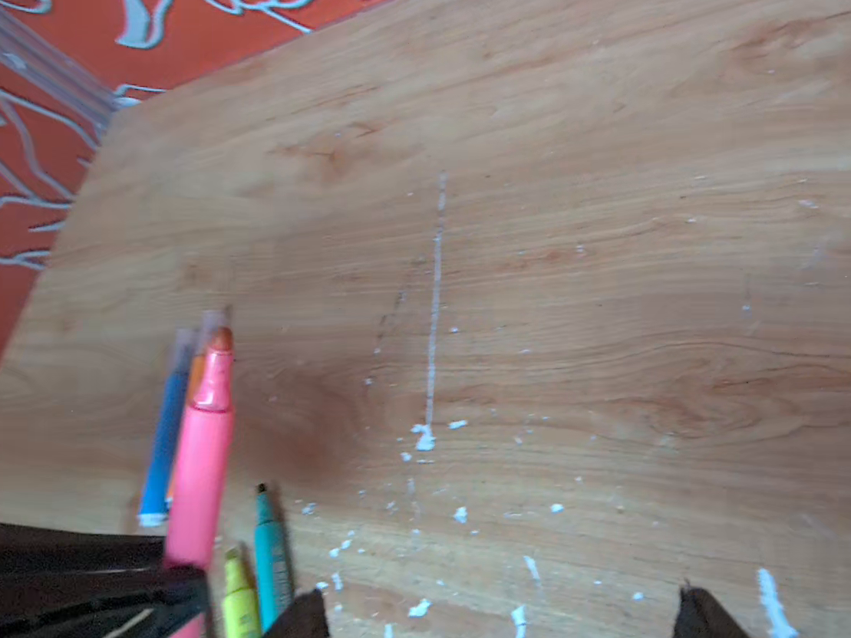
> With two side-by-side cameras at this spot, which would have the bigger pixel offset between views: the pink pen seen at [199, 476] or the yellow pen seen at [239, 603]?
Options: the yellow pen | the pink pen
the pink pen
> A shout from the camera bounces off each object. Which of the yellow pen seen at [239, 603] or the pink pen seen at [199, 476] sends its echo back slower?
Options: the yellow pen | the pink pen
the yellow pen
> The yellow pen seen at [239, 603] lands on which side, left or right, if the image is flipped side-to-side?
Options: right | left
right
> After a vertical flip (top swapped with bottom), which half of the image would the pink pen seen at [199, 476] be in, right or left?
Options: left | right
left
